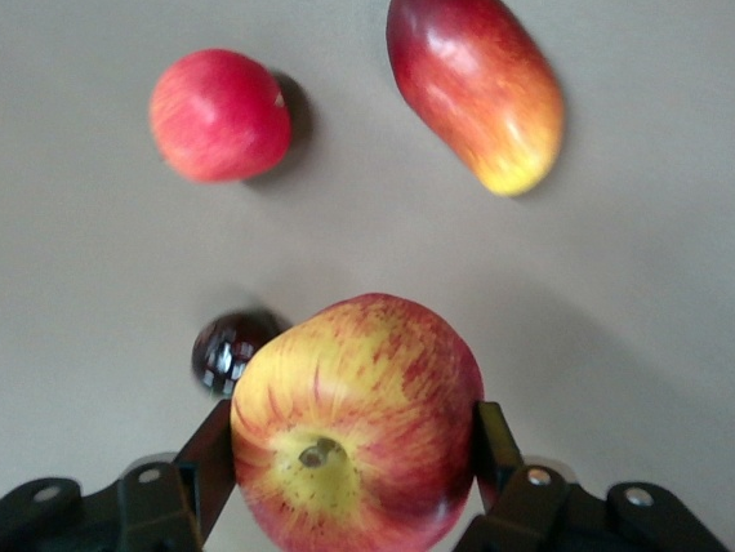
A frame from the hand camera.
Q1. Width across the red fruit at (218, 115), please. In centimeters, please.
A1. About 7.6 centimeters.

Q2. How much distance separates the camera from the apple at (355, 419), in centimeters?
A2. I'd estimate 11.9 centimeters.

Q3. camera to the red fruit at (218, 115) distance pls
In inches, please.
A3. The camera is 10.4 inches from the red fruit at (218, 115).

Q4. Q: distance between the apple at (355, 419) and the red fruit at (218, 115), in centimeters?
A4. 20.1 centimeters

